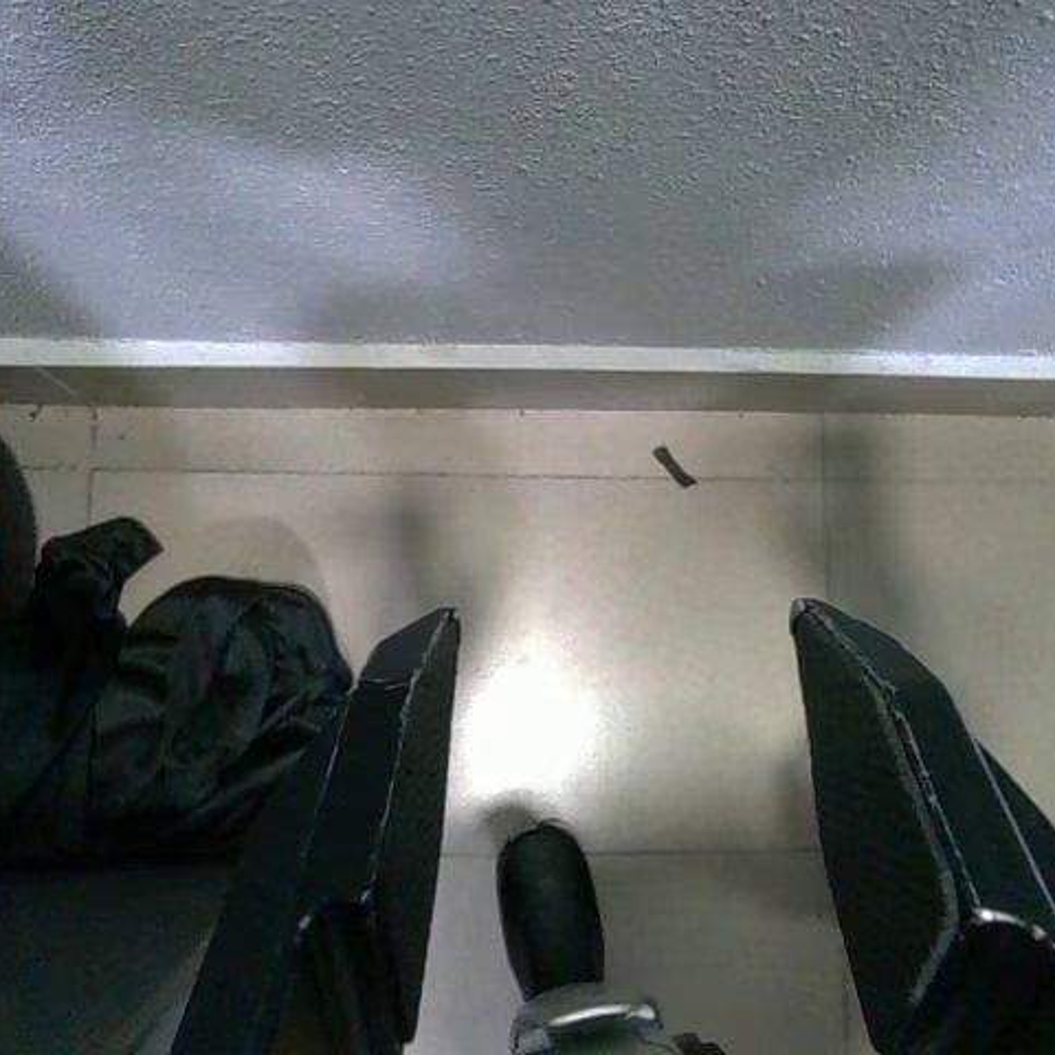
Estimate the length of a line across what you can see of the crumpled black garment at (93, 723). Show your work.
Real span ~ 19.7 cm
Opposite edges: (14, 614), (189, 856)
Span in the image = sqrt((189 - 14)**2 + (856 - 614)**2) = 299 px
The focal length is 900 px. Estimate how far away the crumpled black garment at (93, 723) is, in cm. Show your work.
Depth = focal length * real span / span in the image = 900 * 19.7 / 299 = 59.3 cm
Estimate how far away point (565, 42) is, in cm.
30.4
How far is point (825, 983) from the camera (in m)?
0.663
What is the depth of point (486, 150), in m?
0.370
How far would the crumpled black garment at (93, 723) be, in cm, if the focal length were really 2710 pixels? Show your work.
Depth = focal length * real span / span in the image = 2710 * 19.7 / 299 = 178.6 cm
